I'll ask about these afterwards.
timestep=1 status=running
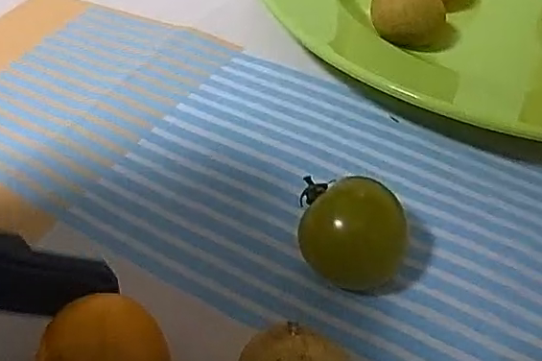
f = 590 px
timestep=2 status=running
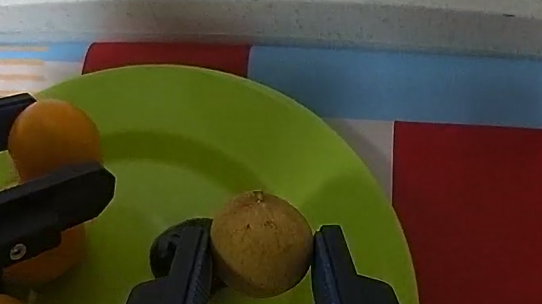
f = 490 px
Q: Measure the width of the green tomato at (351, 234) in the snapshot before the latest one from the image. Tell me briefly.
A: About 2.8 centimetres across.
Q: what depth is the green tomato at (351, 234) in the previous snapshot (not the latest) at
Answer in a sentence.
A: I'd say 14.1 centimetres.
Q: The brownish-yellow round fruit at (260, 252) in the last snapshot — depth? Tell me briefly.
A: About 11.0 centimetres.
